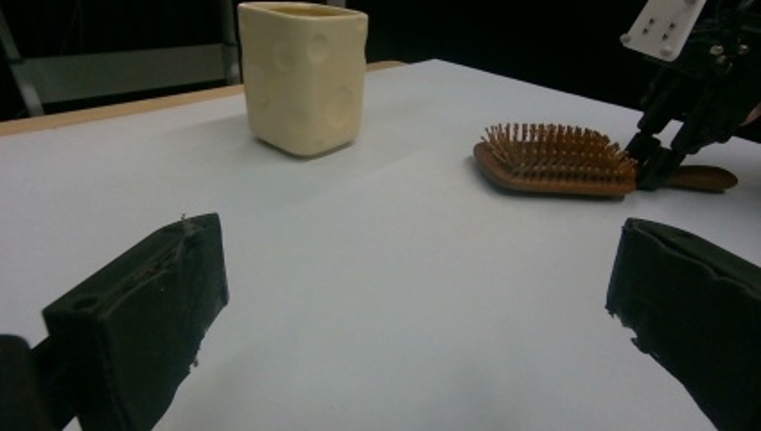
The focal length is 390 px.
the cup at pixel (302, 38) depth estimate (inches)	10.7
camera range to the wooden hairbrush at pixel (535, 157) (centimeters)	31.4
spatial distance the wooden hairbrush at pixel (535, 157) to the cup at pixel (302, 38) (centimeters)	20.1
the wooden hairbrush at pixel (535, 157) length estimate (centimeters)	13.3
